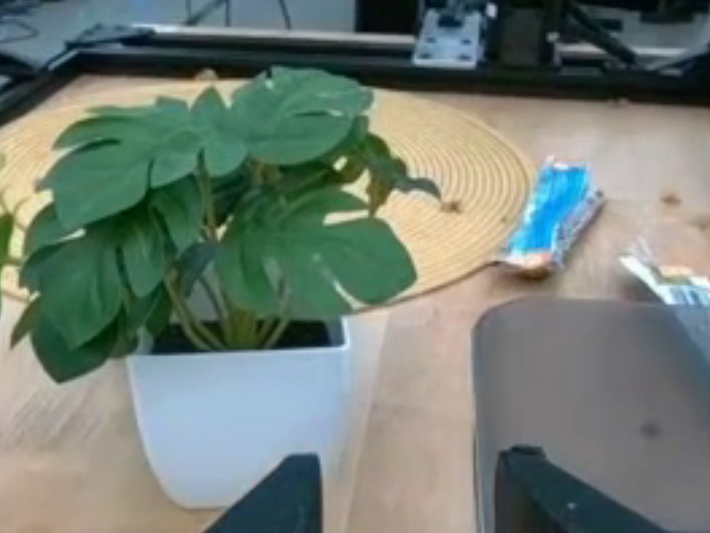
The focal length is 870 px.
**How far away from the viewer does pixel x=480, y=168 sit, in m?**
About 0.553m

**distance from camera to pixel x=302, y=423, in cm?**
About 26.8cm

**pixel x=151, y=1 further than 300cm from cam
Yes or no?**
Yes

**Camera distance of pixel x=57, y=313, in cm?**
About 21.5cm

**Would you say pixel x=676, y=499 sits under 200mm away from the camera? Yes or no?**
No

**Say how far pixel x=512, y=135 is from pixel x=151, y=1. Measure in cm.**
About 442.1cm

